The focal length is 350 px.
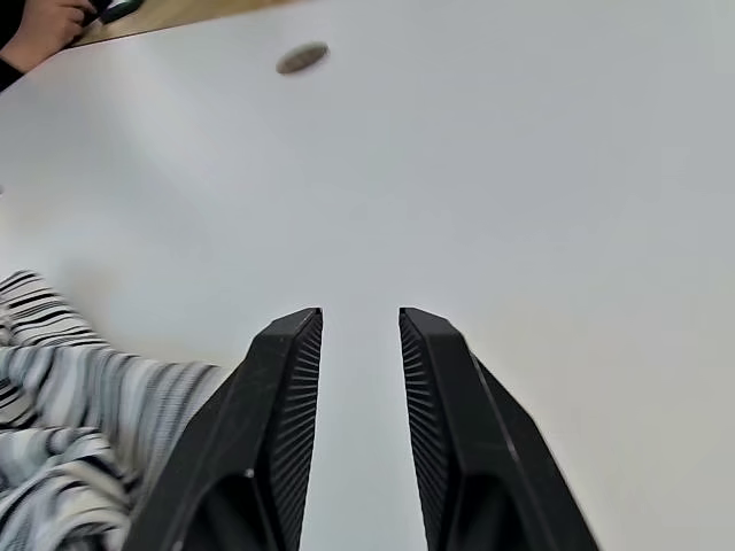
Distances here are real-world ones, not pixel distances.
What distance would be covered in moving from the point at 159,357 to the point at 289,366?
15.3 cm

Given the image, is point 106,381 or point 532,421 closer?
point 532,421

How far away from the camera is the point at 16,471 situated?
0.160 meters

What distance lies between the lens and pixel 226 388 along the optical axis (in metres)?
0.065

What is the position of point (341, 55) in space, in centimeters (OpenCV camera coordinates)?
(-2.1, -21.9, 31.6)

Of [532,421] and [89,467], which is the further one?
[89,467]

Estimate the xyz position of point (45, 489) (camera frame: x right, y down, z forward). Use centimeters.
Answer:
(-13.5, 8.1, 14.4)

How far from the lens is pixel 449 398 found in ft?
0.198

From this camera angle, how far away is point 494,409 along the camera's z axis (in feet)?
0.195

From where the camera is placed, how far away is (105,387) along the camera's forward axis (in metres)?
0.180

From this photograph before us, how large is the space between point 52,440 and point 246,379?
0.556ft

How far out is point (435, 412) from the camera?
61 millimetres

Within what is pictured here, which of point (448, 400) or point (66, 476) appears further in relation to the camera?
point (66, 476)

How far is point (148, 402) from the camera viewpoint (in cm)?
17.0

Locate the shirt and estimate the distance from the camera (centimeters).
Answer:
(79, 402), 18.3 centimeters

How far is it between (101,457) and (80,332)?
0.096 m

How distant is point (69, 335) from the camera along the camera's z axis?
0.212 metres

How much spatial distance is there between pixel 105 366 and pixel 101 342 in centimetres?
2.6
